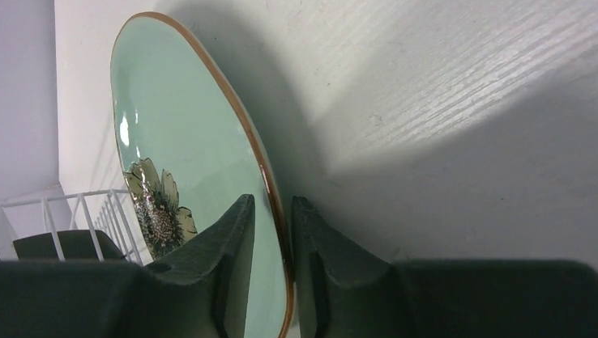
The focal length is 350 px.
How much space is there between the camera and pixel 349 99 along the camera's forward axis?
0.116 metres

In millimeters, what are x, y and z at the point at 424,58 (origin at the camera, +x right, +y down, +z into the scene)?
(33, -29, 94)

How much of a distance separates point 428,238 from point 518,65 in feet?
0.177

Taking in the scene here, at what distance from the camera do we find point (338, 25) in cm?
11.1

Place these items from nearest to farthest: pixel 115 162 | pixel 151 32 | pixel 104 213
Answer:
pixel 151 32
pixel 115 162
pixel 104 213

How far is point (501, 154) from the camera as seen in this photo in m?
0.087

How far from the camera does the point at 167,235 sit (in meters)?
0.250

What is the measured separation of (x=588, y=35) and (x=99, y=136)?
438 millimetres

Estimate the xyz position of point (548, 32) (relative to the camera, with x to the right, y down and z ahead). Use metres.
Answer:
(0.051, -0.028, 0.074)

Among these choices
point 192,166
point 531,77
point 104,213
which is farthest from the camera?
point 104,213

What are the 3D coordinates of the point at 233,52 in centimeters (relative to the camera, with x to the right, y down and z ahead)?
(-3.0, -5.3, 15.6)

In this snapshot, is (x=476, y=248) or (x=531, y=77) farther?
(x=476, y=248)

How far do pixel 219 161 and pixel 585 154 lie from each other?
0.142 meters

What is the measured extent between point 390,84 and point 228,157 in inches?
3.60

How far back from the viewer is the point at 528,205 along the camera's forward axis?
0.086m

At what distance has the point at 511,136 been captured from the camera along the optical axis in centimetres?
8.4

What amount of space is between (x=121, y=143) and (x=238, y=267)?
219 mm

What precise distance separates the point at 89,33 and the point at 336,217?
0.316 meters

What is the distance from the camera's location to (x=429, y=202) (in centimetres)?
10.5

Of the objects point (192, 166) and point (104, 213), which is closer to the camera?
point (192, 166)

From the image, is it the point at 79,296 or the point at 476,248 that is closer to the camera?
the point at 79,296

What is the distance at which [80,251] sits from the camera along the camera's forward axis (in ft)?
1.000

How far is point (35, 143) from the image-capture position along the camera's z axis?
2.162ft
